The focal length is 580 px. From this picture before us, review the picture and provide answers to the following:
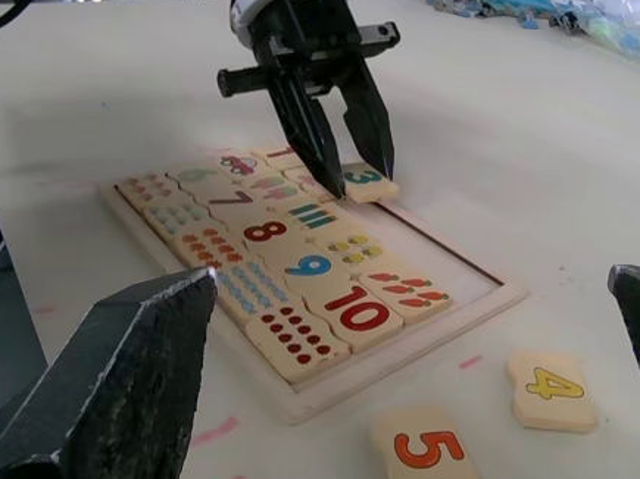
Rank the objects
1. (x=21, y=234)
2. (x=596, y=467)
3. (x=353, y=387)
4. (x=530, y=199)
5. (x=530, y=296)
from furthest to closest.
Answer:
(x=530, y=199) → (x=21, y=234) → (x=530, y=296) → (x=353, y=387) → (x=596, y=467)

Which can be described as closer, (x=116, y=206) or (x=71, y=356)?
(x=71, y=356)

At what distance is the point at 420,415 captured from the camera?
194 mm

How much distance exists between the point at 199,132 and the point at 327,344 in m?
0.23

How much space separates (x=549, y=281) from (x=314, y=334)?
0.385ft

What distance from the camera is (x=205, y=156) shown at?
36.8 centimetres

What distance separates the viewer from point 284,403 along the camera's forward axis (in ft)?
0.65

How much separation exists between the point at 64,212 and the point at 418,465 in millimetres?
226

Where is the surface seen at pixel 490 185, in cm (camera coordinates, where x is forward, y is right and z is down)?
(34.3, 10.3, -3.2)

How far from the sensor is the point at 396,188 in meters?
0.31

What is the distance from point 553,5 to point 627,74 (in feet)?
0.71

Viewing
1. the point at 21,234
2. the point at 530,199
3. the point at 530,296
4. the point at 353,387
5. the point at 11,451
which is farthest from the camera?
the point at 530,199

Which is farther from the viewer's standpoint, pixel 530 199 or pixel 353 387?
pixel 530 199

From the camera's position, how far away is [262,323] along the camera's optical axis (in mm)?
230

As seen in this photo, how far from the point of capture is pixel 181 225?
291mm

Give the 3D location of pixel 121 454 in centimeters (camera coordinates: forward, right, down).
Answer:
(6.7, -2.3, 2.5)

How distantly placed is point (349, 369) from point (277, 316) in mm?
39

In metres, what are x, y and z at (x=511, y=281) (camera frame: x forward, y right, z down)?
(0.261, 0.089, 0.020)

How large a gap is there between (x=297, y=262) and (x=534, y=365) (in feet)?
0.37

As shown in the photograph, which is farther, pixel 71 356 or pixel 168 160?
pixel 168 160

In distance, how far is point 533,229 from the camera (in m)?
0.30

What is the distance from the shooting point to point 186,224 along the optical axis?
0.29 m

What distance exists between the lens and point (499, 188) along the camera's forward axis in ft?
1.12
